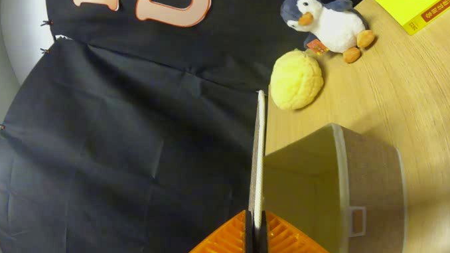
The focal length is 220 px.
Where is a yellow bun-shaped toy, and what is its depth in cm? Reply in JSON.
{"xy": [296, 80], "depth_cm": 51.8}
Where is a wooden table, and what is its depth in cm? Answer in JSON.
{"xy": [418, 82], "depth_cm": 30.1}
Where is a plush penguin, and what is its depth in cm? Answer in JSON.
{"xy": [331, 25], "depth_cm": 42.3}
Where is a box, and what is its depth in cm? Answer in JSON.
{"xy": [374, 188], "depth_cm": 22.5}
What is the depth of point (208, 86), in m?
1.02
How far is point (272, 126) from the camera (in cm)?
77.5
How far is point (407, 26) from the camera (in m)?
0.30
